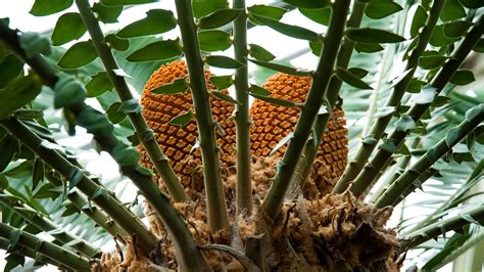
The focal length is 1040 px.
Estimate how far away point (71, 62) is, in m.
2.512
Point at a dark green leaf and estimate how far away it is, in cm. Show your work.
Position in the image: (287, 28)
Endpoints: (249, 15), (319, 39)
Apparent size = sqrt((319 - 249)**2 + (39 - 15)**2) = 74 px
Physical size ~ 16.0 cm
Distance from the camera = focal length * physical size / apparent size = 1040 * 16.0 / 74 = 224.9 cm
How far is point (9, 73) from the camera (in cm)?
224.7
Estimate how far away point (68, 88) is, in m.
1.853
